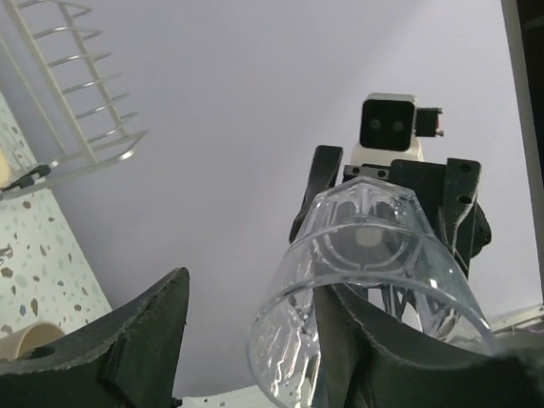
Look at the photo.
A string stretched from the surface at (292,200) to the surface at (352,292) would measure 66.8 cm.
The z-distance from the camera to the surface at (332,178) is 26.5 cm.
The direct distance between the surface at (273,118) and the surface at (458,31) works out to 39.3 cm.
The difference in camera distance, the surface at (273,118) minus the surface at (352,292), is 62.6 cm.
